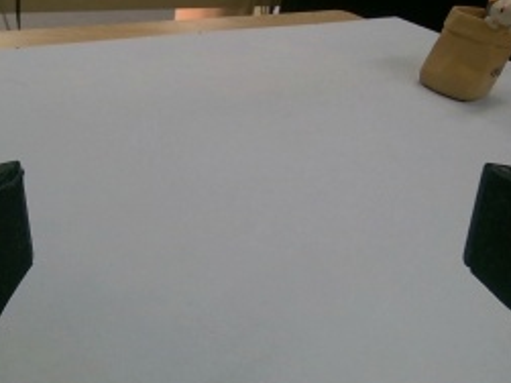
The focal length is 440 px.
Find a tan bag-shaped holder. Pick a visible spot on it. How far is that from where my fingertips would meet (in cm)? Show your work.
Where the fingertips would meet: pixel (238, 198), depth ≈ 11.4 cm
Tan bag-shaped holder: pixel (473, 49), depth ≈ 42.3 cm
Ahead = object depth - fingertip depth = 42.3 - 11.4 = 30.9 cm
Right of the fingertips ≈ 25.3 cm
Down from the fingertips ≈ -12.3 cm
Straight-line distance = √(ahead² + right² + down²) = √(30.9² + 25.3² + (-12.3)²) = 41.8 cm
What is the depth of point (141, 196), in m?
0.246
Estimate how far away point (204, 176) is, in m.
0.271
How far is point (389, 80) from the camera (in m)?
0.465
